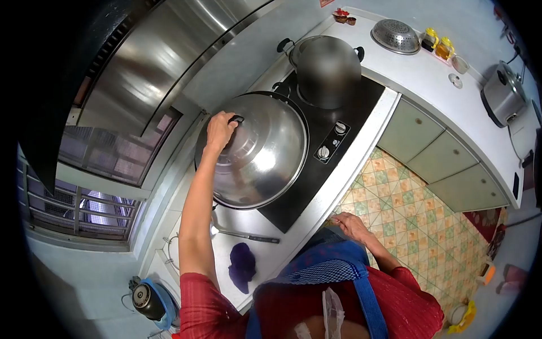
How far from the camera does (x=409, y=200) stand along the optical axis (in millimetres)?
1109

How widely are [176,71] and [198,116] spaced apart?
0.762 feet

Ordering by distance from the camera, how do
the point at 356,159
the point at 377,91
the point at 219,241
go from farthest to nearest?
the point at 377,91 → the point at 219,241 → the point at 356,159

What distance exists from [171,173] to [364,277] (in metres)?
0.812

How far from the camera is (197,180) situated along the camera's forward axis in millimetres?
326

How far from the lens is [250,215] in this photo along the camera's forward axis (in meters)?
0.682

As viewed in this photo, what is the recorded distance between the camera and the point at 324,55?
0.519 meters

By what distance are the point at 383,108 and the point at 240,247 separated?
2.738 ft

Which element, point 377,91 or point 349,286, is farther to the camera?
point 377,91

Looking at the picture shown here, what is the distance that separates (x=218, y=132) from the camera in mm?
376

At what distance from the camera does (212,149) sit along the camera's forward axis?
0.361 metres

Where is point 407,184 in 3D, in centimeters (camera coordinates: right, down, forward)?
(99.8, 13.6, 113.2)

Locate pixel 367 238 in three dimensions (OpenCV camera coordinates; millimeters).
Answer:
(242, 203, 430)

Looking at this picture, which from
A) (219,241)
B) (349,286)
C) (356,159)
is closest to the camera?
(349,286)

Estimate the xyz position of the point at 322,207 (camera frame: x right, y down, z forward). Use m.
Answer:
(0.141, 0.142, 0.609)

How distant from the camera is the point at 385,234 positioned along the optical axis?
1.114 meters

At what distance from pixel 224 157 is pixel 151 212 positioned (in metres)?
0.596

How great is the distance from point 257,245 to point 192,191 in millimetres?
425

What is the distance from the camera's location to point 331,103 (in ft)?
2.500

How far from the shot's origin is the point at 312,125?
827 millimetres

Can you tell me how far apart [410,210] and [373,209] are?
1.067 ft
